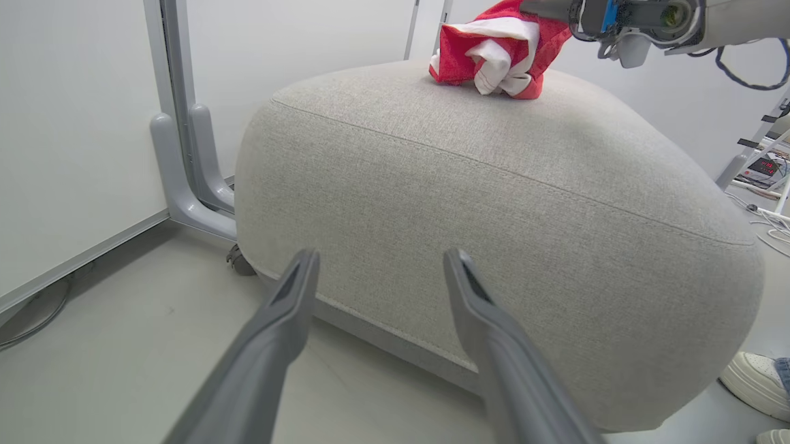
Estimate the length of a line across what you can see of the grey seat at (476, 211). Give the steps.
Real span: about 52.2 cm
Endpoints: (258, 108), (744, 339)
Span in the image = sqrt((744 - 258)^2 + (339 - 108)^2) = 538 px
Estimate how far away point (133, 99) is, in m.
0.46
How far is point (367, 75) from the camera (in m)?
0.41
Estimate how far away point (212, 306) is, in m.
0.53
